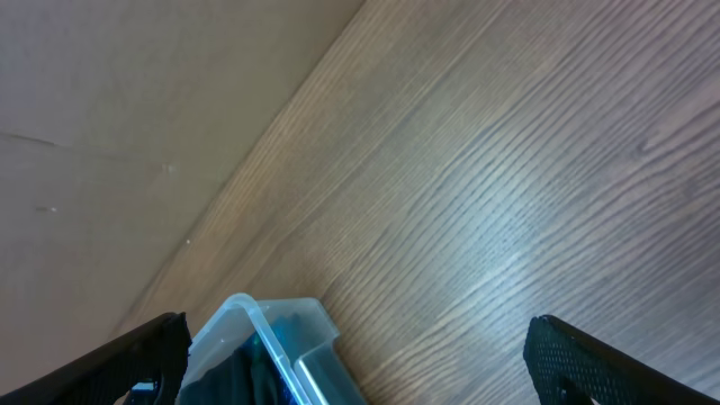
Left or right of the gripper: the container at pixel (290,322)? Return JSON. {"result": "left"}
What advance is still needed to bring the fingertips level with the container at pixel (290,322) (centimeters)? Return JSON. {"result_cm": 26.3}
